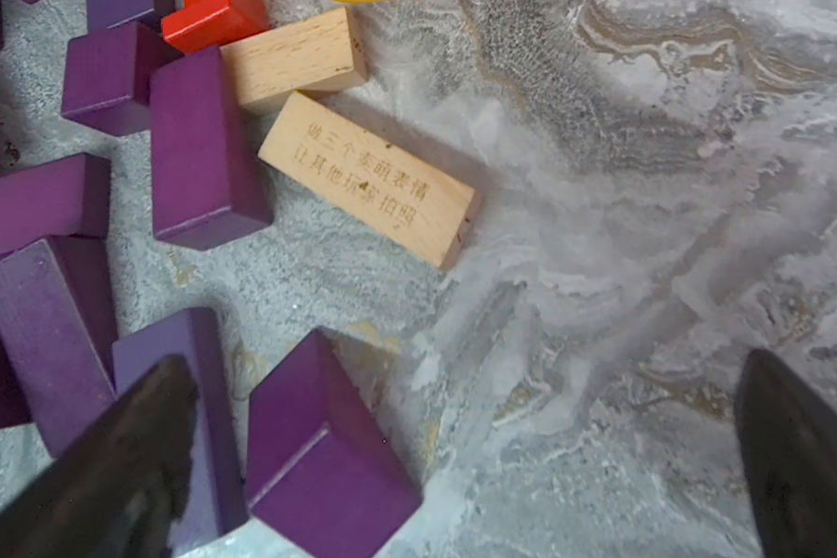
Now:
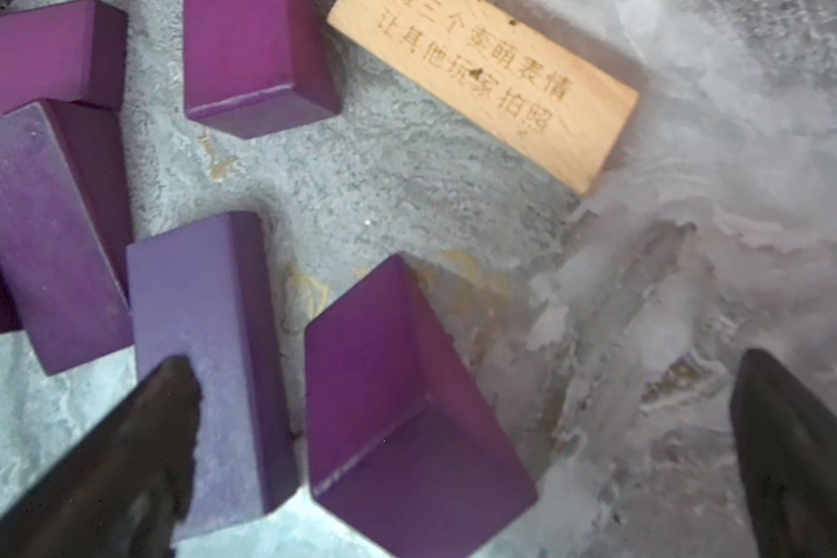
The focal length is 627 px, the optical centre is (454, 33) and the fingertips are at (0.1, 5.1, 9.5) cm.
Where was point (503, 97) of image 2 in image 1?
[382, 202]
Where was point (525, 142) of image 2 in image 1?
[399, 234]
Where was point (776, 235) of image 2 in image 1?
[581, 283]
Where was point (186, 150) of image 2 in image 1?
[158, 265]
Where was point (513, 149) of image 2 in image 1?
[394, 240]
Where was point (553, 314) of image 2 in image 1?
[430, 361]
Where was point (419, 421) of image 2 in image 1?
[328, 441]
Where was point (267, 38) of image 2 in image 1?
[213, 173]
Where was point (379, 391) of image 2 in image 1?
[303, 427]
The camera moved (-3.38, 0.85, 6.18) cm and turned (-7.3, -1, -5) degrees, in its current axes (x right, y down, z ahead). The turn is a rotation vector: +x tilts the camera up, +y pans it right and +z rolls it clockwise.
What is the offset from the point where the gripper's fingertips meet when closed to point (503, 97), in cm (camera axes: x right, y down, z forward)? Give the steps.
Match in image 1: (382, 202)
Lens distortion: small
Corrected for the turn = (382, 202) rotated by (7.3, 1, 5) degrees = (384, 112)
Shift in x = 384 - 503 = -119 px
Pixels from centre = 384 - 454 = -70 px
Depth = (focal length * move right - pixels from centre * move ahead) / shift = (627 * (-3.38) - (-70) * 6.18) / (-119) = (-2119.26 - (-432.6)) / (-119) = -1686.66 / (-119) = 14.2 cm
Right of the camera = (x - centre x) * depth / focal length = (503 - 454) * 14.2 / 627 = 1.1 cm
Down from the camera = (y - centre y) * depth / focal length = (97 - 33) * 14.2 / 627 = 1.4 cm
Offset = (right, down, depth) - fingertips = (1.1, 1.4, 14.2) - (0.1, 5.1, 9.5) = (1.0, -3.7, 4.7) cm
Between the fingers? no
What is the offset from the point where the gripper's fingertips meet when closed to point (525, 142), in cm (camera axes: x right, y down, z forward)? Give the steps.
Match in image 1: (399, 234)
Lens distortion: small
Corrected for the turn = (399, 234) rotated by (7.3, 1, 5) degrees = (398, 144)
Shift in x = 398 - 525 = -127 px
Pixels from centre = 398 - 454 = -56 px
Depth = (focal length * move right - pixels from centre * move ahead) / shift = (627 * (-3.38) - (-56) * 6.18) / (-127) = (-2119.26 - (-346.08)) / (-127) = -1773.18 / (-127) = 14.0 cm
Right of the camera = (x - centre x) * depth / focal length = (525 - 454) * 14.0 / 627 = 1.6 cm
Down from the camera = (y - centre y) * depth / focal length = (142 - 33) * 14.0 / 627 = 2.4 cm
Offset = (right, down, depth) - fingertips = (1.6, 2.4, 14.0) - (0.1, 5.1, 9.5) = (1.5, -2.7, 4.5) cm
Between the fingers? no
